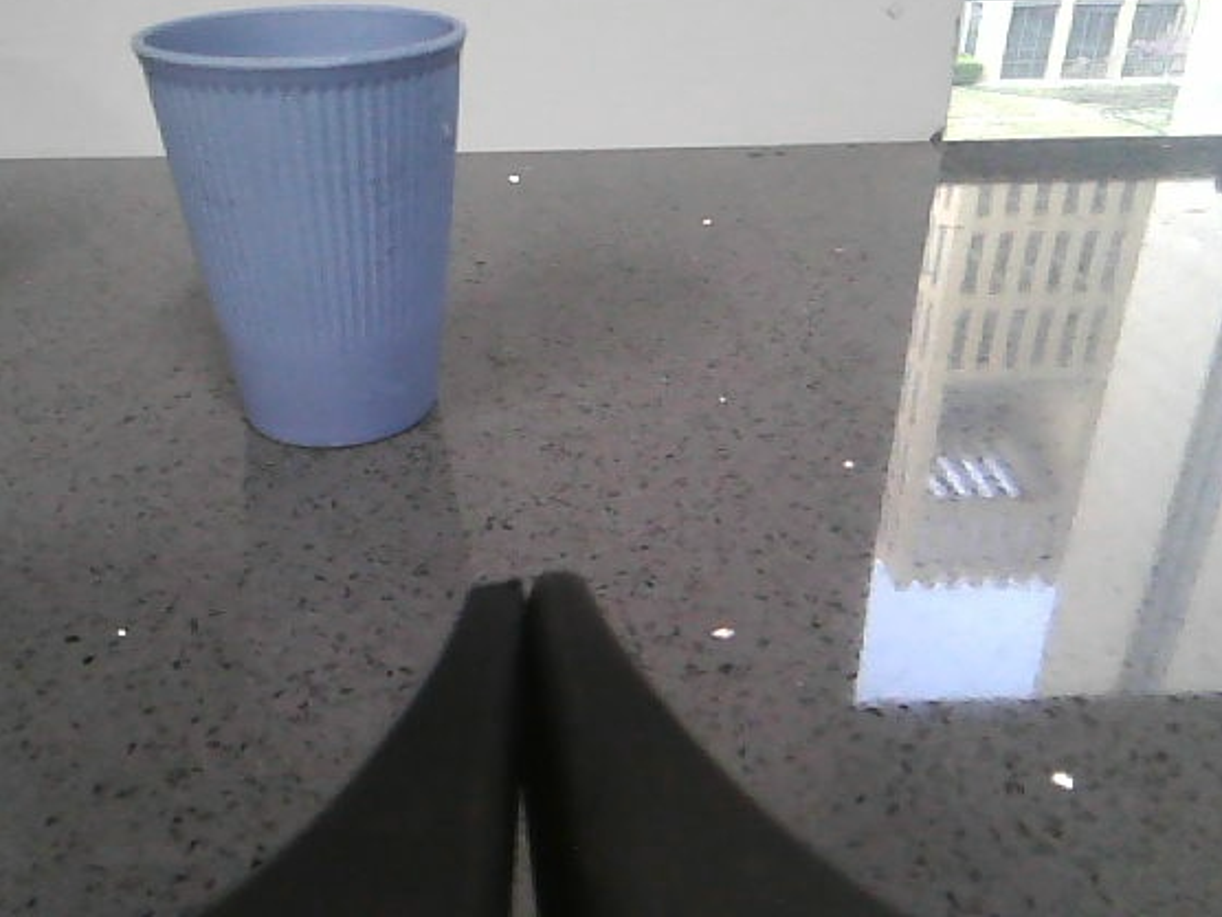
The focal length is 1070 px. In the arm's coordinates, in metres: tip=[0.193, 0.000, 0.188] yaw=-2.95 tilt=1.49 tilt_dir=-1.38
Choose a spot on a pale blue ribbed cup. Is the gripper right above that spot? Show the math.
Pale blue ribbed cup: pixel (308, 119)
Spot straight below the gripper: below the image
Error right in the image ≈ -0.048 m
Error up in the image ≈ 0.153 m
Image right, in the arm's axes = (cos(yaw), sin(yaw)) = (cos(-2.95), sin(-2.95)) = (-0.982, -0.190)
Image up, in the arm's axes = (-sin(yaw), cos(yaw)) = (0.190, -0.982)
Move = error right × image right + error up × image up = -0.048 × (-0.982, -0.190) + 0.153 × (0.190, -0.982) = (0.076, -0.141) m
New position = tip + move = (0.193, 0.000) + (0.076, -0.141) = (0.269, -0.141) m
Length of the move = √(0.076² + (-0.141)²) = 0.160 m
Lined up (within 0.02 m)? 0.160 ≥ 0.02, so no
